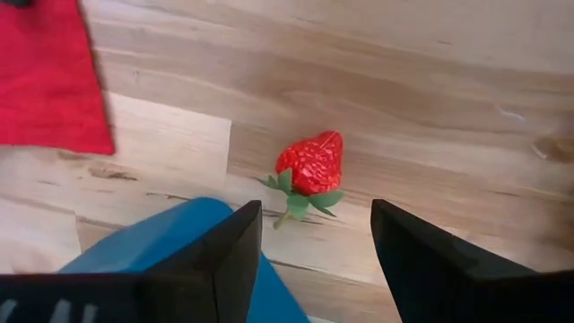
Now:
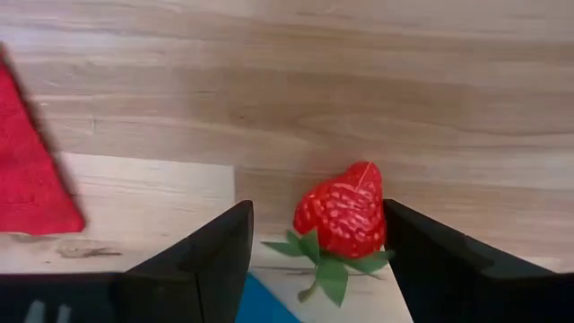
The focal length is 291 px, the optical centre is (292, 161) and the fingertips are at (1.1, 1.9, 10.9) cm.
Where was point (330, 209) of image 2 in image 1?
[300, 156]
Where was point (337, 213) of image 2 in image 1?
[305, 160]
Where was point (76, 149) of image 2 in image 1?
[120, 90]
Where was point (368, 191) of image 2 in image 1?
[329, 149]
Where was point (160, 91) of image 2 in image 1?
[188, 58]
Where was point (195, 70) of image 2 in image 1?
[216, 46]
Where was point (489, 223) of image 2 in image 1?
[412, 194]
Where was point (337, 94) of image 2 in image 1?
[313, 78]
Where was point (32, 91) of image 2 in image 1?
[98, 44]
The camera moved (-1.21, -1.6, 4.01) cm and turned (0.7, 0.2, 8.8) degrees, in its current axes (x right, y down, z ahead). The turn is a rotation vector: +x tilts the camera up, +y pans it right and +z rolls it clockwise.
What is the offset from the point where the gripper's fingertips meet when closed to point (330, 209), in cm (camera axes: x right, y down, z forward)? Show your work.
In image 1: (300, 156)
Lens distortion: small
Corrected for the turn = (300, 156) rotated by (-0.7, -0.2, -8.8) degrees = (298, 158)
Shift in y = 158 - 209 = -51 px
Pixels from centre = 158 - 161 = -3 px
Depth = (focal length * move down - pixels from centre * move ahead) / shift = (291 * (-1.6) - (-3) * 4.01) / (-51) = (-465.6 - (-12.03)) / (-51) = -453.57 / (-51) = 8.9 cm
Right of the camera = (x - centre x) * depth / focal length = (330 - 292) * 8.9 / 291 = 1.2 cm
Down from the camera = (y - centre y) * depth / focal length = (209 - 161) * 8.9 / 291 = 1.5 cm
From the fingertips = (right, down, depth) - fingertips = (1.2, 1.5, 8.9) - (1.1, 1.9, 10.9) = (0.1, -0.4, -2.0) cm
Would the fingertips close on that exact spot? maybe
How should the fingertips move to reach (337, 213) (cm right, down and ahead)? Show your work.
In image 1: (305, 160)
Lens distortion: small
Corrected for the turn = (305, 160) rotated by (-0.7, -0.2, -8.8) degrees = (304, 162)
Shift in y = 162 - 213 = -51 px
Pixels from centre = 162 - 161 = 1 px
Depth = (focal length * move down - pixels from centre * move ahead) / shift = (291 * (-1.6) - 1 * 4.01) / (-51) = (-465.6 - 4.01) / (-51) = -469.61 / (-51) = 9.2 cm
Right of the camera = (x - centre x) * depth / focal length = (337 - 292) * 9.2 / 291 = 1.4 cm
Down from the camera = (y - centre y) * depth / focal length = (213 - 161) * 9.2 / 291 = 1.6 cm
From the fingertips = (right, down, depth) - fingertips = (1.4, 1.6, 9.2) - (1.1, 1.9, 10.9) = (0.3, -0.3, -1.7) cm
Would the fingertips close on that exact spot? yes
